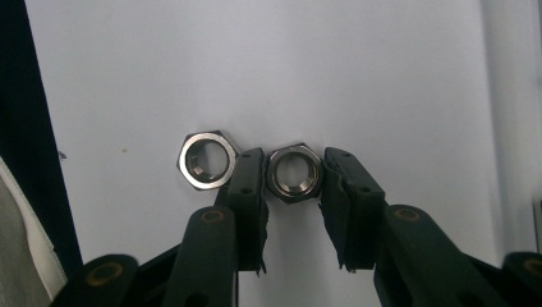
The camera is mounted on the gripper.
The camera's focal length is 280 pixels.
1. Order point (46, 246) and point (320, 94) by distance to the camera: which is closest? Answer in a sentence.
Point (320, 94) is nearer.
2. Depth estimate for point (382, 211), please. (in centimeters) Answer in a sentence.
The depth is 6.8 cm.
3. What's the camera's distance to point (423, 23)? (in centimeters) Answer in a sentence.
That's 10.5 cm.
